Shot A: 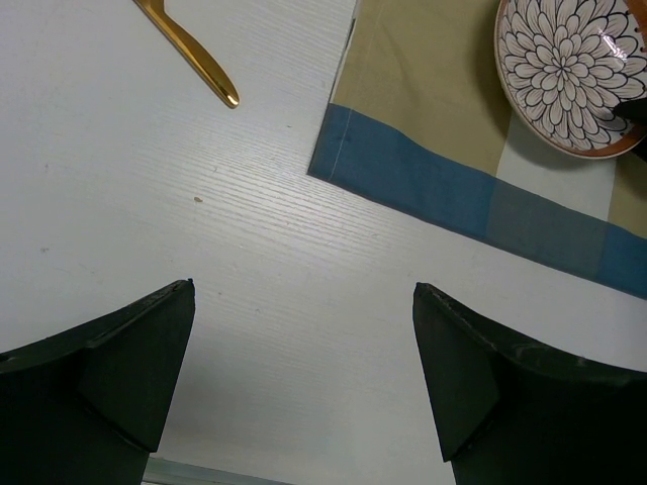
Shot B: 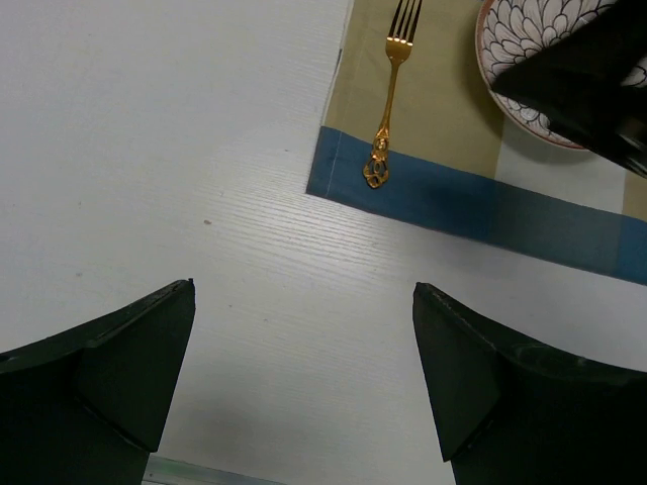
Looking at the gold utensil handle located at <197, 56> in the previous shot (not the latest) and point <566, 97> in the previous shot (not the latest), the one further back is point <566, 97> in the previous shot (not the latest).
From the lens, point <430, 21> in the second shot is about 413 millimeters away.
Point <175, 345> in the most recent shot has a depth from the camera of 132 millimeters.
